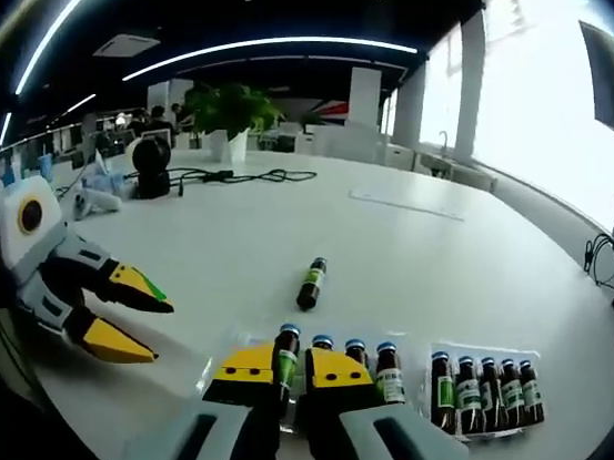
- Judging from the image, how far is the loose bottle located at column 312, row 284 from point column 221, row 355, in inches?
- 4.1 in
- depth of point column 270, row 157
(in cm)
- 95.9 cm
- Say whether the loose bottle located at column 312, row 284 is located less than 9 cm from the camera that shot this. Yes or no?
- no
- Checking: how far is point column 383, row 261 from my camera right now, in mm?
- 293 mm
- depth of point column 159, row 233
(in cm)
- 30.5 cm
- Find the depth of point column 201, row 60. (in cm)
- 399.2 cm
